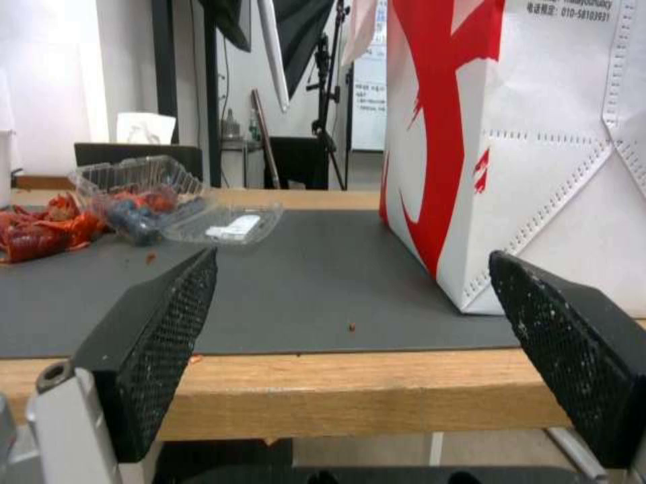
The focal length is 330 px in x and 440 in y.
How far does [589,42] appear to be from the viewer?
21.0 centimetres

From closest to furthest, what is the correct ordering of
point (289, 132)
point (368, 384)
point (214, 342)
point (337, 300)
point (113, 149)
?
point (368, 384) < point (214, 342) < point (337, 300) < point (113, 149) < point (289, 132)

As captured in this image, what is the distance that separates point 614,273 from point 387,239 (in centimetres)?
22.1

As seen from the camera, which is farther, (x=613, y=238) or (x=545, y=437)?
(x=545, y=437)

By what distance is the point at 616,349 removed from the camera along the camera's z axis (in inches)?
2.78

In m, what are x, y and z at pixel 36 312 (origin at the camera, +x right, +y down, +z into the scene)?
(-0.204, 0.039, 0.229)

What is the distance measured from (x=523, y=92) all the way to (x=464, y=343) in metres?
0.129

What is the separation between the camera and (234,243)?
1.175ft

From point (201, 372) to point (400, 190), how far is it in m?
0.243

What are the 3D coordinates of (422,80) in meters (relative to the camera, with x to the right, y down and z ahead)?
(0.086, -0.106, 0.284)

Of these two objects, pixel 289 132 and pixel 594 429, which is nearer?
pixel 594 429

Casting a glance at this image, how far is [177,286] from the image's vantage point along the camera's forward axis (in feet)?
0.299

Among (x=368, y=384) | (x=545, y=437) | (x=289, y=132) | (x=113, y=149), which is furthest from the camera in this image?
(x=289, y=132)

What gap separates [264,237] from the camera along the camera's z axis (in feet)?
1.337

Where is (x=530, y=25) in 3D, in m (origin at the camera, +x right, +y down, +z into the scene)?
(0.131, -0.103, 0.205)

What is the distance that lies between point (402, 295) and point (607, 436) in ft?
0.625

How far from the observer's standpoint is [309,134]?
271.9 centimetres

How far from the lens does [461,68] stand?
23.1 cm

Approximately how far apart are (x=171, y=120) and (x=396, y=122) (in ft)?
1.929

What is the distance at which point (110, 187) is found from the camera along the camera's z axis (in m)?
0.404

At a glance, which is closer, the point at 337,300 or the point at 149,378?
the point at 149,378

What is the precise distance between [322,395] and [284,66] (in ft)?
4.066

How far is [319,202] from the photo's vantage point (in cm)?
68.5
